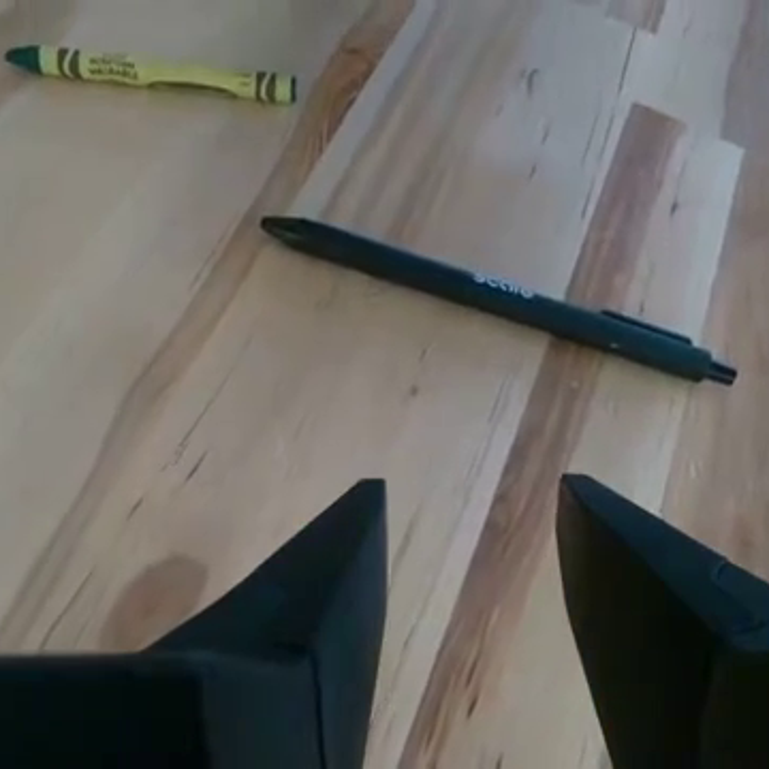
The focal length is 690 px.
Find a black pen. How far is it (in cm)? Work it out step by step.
Position in the image: (498, 300)
Edge pixels: (264, 218), (735, 374)
Apparent span = √((735 − 264)² + (374 − 218)²) = 496 px
True span ≈ 14.6 cm
Distance from the camera = focal length × true span ÷ apparent span = 690 × 14.6 ÷ 496 = 20.3 cm
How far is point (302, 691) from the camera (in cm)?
5.4
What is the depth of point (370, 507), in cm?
9.2
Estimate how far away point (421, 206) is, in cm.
21.9
